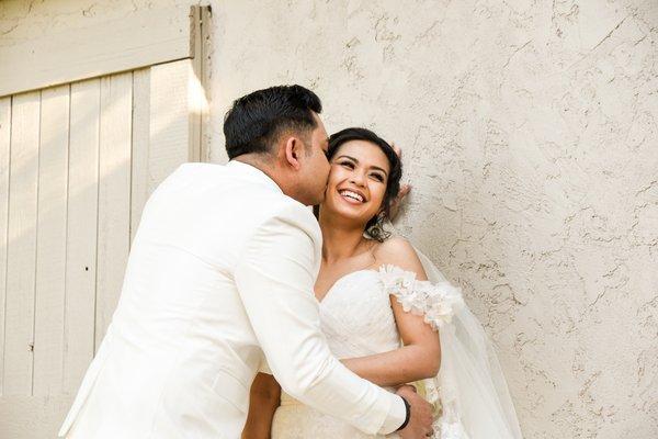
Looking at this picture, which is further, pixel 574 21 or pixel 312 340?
pixel 574 21

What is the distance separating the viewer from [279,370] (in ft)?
7.37

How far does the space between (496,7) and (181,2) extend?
1.64 m

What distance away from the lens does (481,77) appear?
132 inches

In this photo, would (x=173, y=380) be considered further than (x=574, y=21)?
No

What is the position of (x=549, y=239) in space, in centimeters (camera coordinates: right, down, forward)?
(81, 7, 315)

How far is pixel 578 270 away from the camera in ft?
10.1

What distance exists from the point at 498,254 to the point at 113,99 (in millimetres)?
2102

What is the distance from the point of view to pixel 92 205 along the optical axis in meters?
4.24

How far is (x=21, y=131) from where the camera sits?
14.8ft

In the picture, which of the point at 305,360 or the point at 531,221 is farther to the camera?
the point at 531,221

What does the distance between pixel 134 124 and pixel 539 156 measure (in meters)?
2.01

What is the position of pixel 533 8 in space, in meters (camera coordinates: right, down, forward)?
(0.77, -0.80, 3.26)

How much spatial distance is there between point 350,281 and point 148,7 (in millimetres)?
1996

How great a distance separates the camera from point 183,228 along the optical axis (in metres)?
2.38

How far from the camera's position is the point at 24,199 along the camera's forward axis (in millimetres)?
4441

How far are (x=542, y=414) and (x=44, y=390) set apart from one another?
2429 millimetres

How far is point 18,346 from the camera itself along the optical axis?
171 inches

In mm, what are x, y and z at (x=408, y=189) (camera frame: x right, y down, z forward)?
(323, -123, 3512)

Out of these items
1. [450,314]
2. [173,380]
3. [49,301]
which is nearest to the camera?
[173,380]

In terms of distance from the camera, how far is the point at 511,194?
10.7 feet

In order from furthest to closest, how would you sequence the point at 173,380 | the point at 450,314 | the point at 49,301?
1. the point at 49,301
2. the point at 450,314
3. the point at 173,380

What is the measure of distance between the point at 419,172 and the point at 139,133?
146cm
